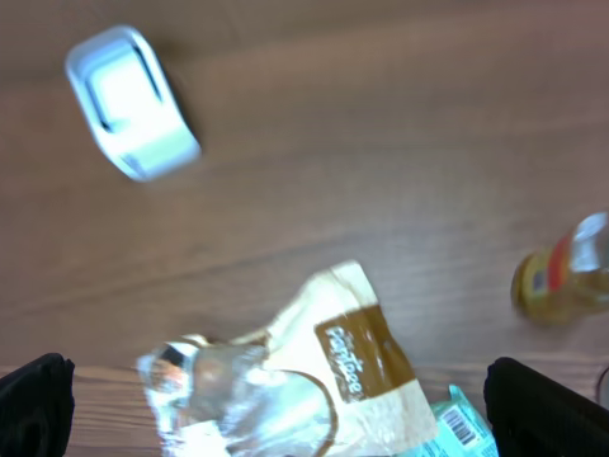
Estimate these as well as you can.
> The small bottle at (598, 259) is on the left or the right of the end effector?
With respect to the fingers, the small bottle at (598, 259) is located on the right.
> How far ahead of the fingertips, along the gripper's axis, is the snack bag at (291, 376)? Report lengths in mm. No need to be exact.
The fingertips would draw even with the snack bag at (291, 376) after a forward move of 182 mm.
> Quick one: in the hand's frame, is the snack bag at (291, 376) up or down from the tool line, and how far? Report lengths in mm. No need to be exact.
The TCP, moving up or down in the end effector's frame to center on the snack bag at (291, 376), needs to go 179 mm down.
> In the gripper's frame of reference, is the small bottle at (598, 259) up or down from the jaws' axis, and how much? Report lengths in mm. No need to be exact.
In the end effector's frame, the vertical correction needed to align with the small bottle at (598, 259) is 42 mm down.
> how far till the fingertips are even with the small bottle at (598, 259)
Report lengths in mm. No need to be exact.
The forward offset of the small bottle at (598, 259) from the gripper's fingertips along the tool axis is 132 mm.
